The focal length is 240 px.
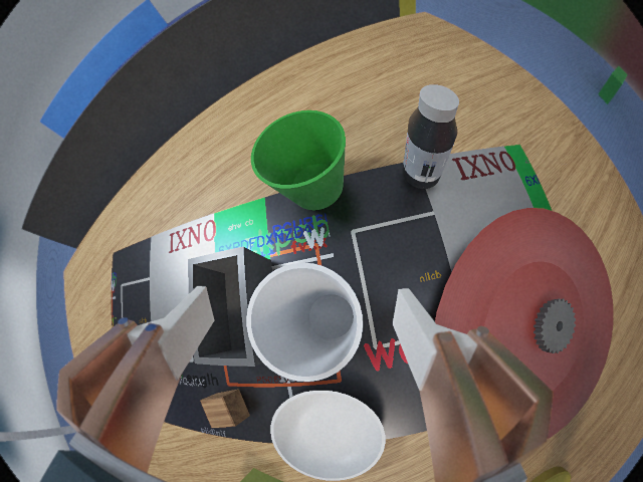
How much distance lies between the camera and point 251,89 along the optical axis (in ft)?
1.130

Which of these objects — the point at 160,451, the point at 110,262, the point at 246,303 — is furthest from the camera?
the point at 110,262

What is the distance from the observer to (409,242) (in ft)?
0.729

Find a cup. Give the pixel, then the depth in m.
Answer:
(304,321), 0.208 m

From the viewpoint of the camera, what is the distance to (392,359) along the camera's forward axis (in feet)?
0.644

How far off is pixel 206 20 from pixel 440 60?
42.3cm

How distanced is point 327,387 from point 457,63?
489mm

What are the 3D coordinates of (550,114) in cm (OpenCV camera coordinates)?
(35.9, -19.8, 21.5)

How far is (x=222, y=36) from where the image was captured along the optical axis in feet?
1.048

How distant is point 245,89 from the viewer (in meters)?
0.349

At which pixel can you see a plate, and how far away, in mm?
[520, 285], 179 mm

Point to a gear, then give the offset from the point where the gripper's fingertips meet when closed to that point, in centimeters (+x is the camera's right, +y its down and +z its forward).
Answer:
[548, 325], offset (23.0, 5.2, 4.5)

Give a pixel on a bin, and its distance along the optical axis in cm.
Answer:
(227,303), 24.4 cm

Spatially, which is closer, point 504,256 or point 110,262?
point 504,256

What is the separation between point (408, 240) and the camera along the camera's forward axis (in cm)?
22.3

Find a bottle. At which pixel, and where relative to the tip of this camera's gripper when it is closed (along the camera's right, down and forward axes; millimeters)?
(430, 136), offset (93, -111, 55)

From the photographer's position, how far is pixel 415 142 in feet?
0.573

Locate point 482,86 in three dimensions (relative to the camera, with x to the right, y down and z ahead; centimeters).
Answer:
(24.4, -23.3, 25.2)

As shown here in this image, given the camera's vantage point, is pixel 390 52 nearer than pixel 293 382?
No

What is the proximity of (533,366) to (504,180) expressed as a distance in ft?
0.678

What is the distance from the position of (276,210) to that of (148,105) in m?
0.406

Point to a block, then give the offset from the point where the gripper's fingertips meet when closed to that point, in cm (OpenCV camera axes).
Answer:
(225,409), offset (-8.4, 13.4, 7.8)

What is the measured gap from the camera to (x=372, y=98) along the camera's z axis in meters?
0.281
